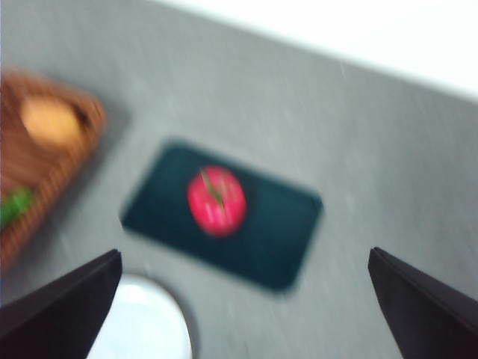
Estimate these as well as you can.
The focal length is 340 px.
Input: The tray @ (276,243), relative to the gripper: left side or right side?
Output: Right for the tray @ (276,243).
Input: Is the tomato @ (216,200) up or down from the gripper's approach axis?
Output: Move the gripper down.
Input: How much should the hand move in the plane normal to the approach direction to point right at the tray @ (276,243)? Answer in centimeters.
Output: Move the gripper 4.5 cm right and 18.8 cm down.
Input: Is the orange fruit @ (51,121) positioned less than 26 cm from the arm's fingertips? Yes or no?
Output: no
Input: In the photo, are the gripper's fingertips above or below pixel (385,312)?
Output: The gripper's fingertips appear above pixel (385,312) in the photo.
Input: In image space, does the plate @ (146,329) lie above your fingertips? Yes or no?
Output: No.
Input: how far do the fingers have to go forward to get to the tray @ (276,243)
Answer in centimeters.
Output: It's 31.0 cm.
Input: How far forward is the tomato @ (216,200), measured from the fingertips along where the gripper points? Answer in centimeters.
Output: About 28.8 cm, forward only.
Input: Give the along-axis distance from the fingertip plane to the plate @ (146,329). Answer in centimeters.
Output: Close to 22.8 cm.
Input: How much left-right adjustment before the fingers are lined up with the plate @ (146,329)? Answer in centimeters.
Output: 12.6 cm left, roughly.
